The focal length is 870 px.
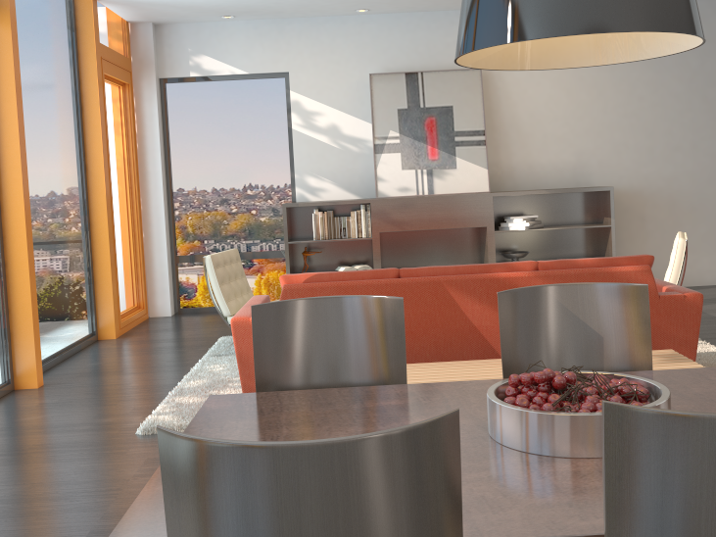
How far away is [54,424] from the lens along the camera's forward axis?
5.22 meters

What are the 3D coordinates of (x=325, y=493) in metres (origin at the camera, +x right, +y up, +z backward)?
(-0.05, -0.32, -1.25)

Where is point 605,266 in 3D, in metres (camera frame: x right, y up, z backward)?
(1.36, 0.01, -4.75)

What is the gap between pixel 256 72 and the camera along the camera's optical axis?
936 cm

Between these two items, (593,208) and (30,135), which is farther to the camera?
(593,208)

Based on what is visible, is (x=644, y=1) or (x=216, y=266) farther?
(x=216, y=266)

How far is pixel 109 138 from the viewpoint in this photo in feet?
28.2

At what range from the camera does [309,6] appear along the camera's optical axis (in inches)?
343

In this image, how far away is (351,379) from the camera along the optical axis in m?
2.80

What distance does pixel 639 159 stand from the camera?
9434mm

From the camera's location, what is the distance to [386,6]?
8.90 m

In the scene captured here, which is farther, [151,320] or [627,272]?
[151,320]

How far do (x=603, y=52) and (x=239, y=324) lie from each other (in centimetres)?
296

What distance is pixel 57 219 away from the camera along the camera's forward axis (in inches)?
288

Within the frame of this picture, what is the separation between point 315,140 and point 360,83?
79cm

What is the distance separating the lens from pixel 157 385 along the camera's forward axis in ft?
20.0

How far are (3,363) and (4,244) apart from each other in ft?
2.71

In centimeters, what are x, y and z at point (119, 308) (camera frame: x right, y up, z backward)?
(-227, -37, -833)

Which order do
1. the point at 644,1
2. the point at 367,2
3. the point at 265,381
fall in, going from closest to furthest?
1. the point at 644,1
2. the point at 265,381
3. the point at 367,2

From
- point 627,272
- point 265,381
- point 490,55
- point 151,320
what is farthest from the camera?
point 151,320

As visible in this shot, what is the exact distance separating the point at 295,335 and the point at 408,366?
1.89 metres

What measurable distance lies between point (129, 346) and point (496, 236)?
4.00m

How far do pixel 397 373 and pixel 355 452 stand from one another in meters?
1.48
